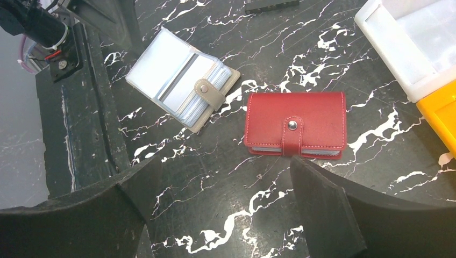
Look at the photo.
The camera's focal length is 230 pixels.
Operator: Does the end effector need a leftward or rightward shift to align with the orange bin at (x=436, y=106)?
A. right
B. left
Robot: A.
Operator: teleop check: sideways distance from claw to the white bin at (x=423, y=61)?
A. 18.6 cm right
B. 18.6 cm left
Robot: A.
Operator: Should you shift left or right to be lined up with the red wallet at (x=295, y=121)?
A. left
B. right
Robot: B.
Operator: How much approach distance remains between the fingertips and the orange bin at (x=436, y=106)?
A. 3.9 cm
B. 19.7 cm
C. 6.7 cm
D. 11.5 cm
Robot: C.
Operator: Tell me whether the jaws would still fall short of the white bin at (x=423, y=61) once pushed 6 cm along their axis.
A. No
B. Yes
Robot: B.
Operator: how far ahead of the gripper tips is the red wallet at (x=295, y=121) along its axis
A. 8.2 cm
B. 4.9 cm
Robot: A.
